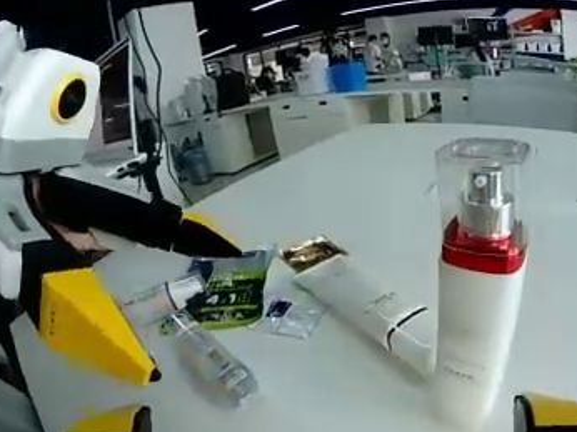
Q1. Could you figure out which of pixel <334, 84> and pixel <356, 29> is farther away? Reply in plain English.
A1. Of pixel <334, 84> and pixel <356, 29>, the more distant from the viewpoint is pixel <356, 29>.

Q2. How far does the camera sit from pixel <456, 95> in m? Reply in plain English.
A2. Measured from the camera, pixel <456, 95> is 2.03 m away.

Q3. Pixel <392, 39> is how far from pixel <406, 55> in m? Reply in plain English.
A3. The 3D distance between pixel <406, 55> and pixel <392, 39> comes to 0.42 m.

Q4. Estimate the real-world distance between pixel <140, 169> and pixel <150, 24>. [m] Reply in plain English.
A4. distance from pixel <140, 169> to pixel <150, 24> is roughly 4.38 m

Q5. Report the depth value at pixel <150, 24>. [m] Reply in plain English.
A5. Pixel <150, 24> sits 3.90 m from the camera.

Q6. Give the 3D distance separating pixel <334, 84> and pixel <456, 95>. [m] Reply in plain English.
A6. Pixel <334, 84> and pixel <456, 95> sit about 1.12 m from each other.

Q7. Say which is more distant from the camera: pixel <392, 39> or pixel <140, 169>. Reply in plain English.
A7. In this photo, of pixel <392, 39> and pixel <140, 169>, the more distant one is pixel <392, 39>.

